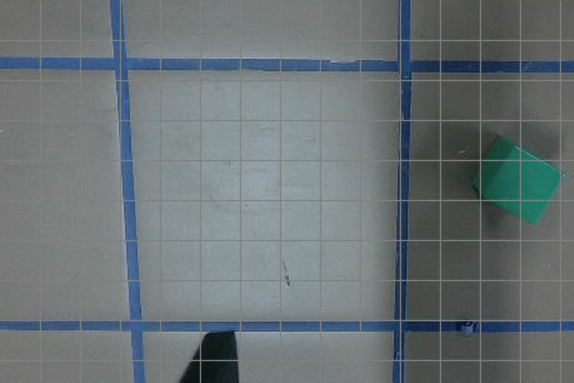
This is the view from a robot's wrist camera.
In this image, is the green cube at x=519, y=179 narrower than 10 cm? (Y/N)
Y
